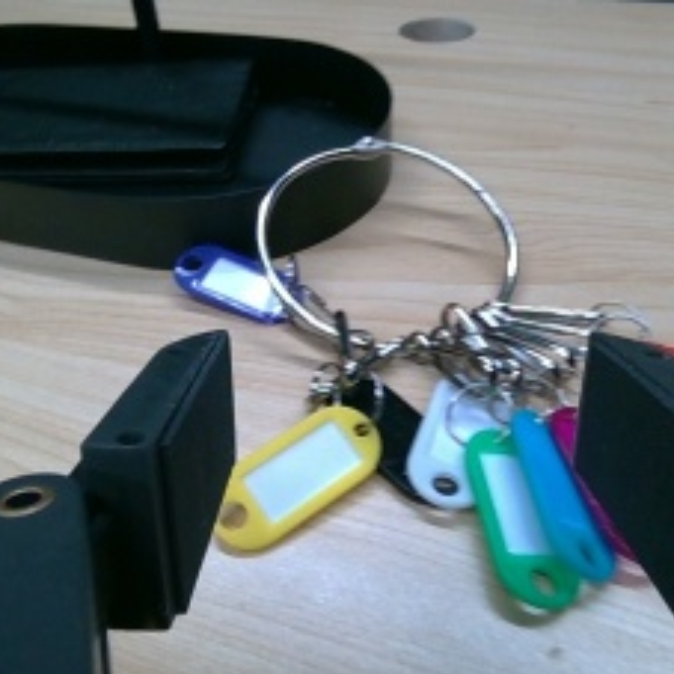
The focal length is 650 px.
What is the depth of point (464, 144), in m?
0.303
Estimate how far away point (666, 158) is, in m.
0.285
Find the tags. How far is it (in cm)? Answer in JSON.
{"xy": [307, 473], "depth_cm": 16.2}
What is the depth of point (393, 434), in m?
0.172
